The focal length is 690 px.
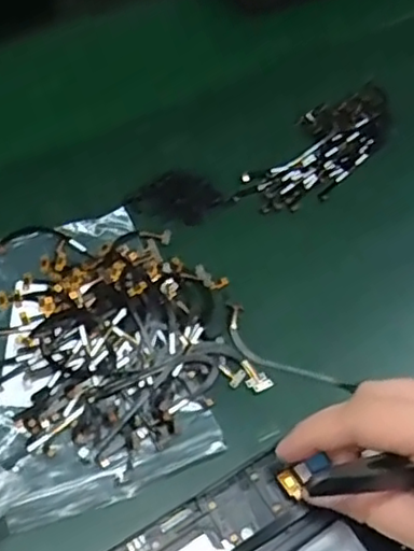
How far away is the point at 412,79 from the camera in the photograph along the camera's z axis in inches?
18.87

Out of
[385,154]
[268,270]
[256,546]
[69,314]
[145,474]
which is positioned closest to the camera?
[256,546]

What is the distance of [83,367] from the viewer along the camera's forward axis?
0.322 meters

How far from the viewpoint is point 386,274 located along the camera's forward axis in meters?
0.397

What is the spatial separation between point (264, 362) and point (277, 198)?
109 millimetres

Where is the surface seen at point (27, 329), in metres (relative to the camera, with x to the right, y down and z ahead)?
(-0.088, 0.027, 0.334)

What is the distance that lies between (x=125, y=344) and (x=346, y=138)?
0.673 feet

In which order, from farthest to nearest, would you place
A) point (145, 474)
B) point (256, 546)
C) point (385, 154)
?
point (385, 154)
point (145, 474)
point (256, 546)

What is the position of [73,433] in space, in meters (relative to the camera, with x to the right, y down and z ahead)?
(-0.060, 0.070, 0.308)

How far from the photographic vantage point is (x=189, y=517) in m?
0.271

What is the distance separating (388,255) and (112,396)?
0.607ft

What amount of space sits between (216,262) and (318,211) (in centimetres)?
7.7

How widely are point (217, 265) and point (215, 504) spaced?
0.137 metres

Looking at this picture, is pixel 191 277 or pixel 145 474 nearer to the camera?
pixel 145 474

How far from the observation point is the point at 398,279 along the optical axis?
396mm

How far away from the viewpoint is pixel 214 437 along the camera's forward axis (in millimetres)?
316

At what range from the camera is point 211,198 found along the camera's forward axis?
402 millimetres

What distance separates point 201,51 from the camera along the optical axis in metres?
0.511

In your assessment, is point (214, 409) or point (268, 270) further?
point (268, 270)

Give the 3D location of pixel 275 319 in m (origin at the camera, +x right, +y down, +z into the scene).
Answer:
(0.035, 0.022, 0.362)

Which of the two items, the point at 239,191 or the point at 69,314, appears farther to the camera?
the point at 239,191

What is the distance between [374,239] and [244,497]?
190 millimetres

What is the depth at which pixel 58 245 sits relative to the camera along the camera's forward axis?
1.200 feet
